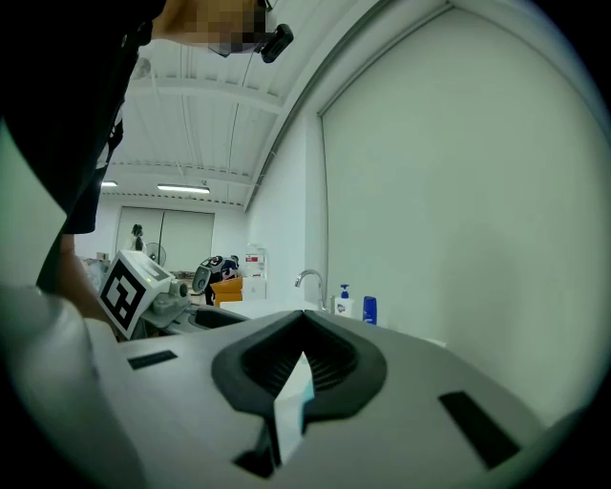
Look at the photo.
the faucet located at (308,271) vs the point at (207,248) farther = The point at (207,248).
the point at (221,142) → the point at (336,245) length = 2.344 m.
